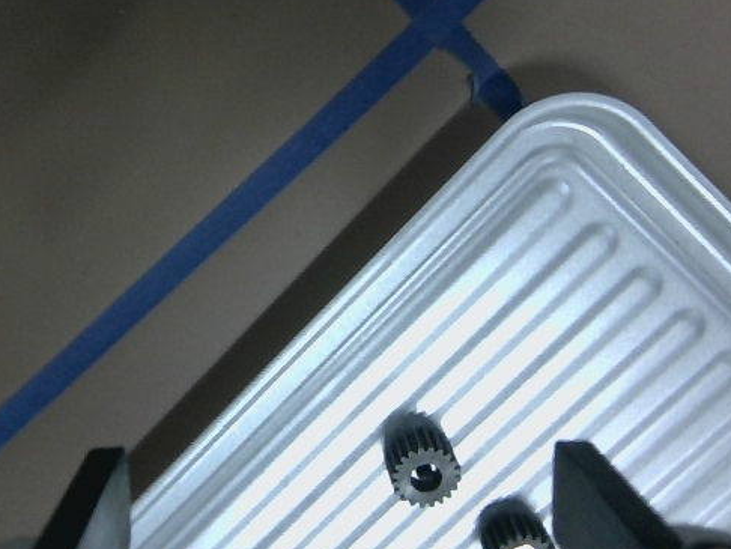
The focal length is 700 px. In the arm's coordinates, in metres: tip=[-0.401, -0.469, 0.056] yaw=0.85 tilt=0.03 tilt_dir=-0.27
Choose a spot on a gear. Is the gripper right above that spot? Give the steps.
Gear: at (420, 458)
Where the gripper would land: (319, 365)
Error right in the picture ≈ 0.029 m
Error up in the picture ≈ -0.027 m
Picture right, in the arm's axes = (cos(yaw), sin(yaw)) = (cos(0.85), sin(0.85)) = (0.660, 0.751)
Picture up, in the arm's axes = (-sin(yaw), cos(yaw)) = (-0.751, 0.660)
Move = error right * picture right + error up * picture up = 0.029 * (0.660, 0.751) + (-0.027) * (-0.751, 0.660) = (0.039, 0.004) m
Target = tip + move = (-0.401, -0.469) + (0.039, 0.004) = (-0.362, -0.465) m
Distance to move = sqrt(0.039^2 + 0.004^2) = 0.039 m
Lined up (within 0.02 m)? 0.039 >= 0.02, so no
